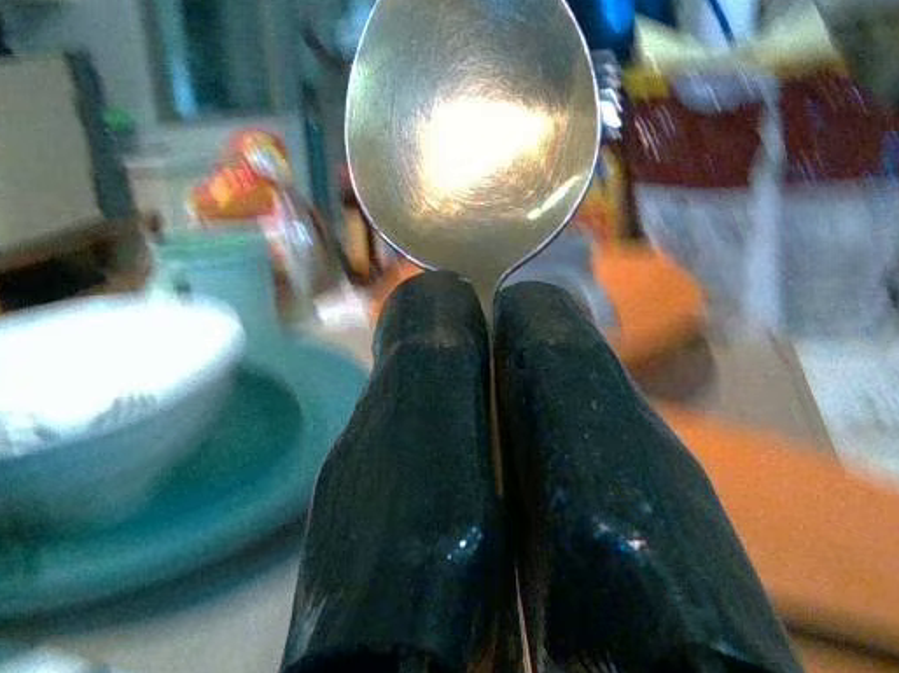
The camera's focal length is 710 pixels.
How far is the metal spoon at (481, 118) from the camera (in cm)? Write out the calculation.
Physical size ≈ 4.8 cm
Edges: (364, 31), (583, 194)
Size in the image = √((583 - 364)² + (194 - 31)²) = 273 px
Depth = focal length × physical size / size in the image = 710 × 4.8 / 273 = 12.5 cm
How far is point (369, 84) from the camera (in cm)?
12.4
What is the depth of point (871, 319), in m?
0.398
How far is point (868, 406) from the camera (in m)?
0.333
